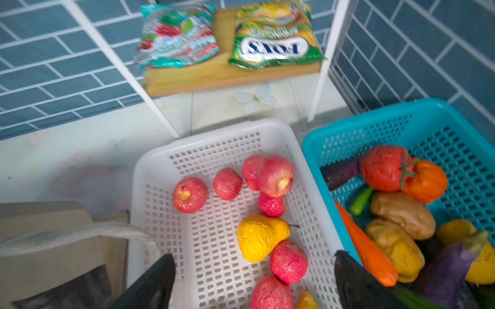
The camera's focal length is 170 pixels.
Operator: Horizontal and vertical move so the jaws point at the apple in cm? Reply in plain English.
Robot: Move 5.5 cm right and 14.5 cm down to align with the apple.
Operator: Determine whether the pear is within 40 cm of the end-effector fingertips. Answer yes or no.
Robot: yes
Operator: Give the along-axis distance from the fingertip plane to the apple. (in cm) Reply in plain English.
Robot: The apple: 10.1 cm.
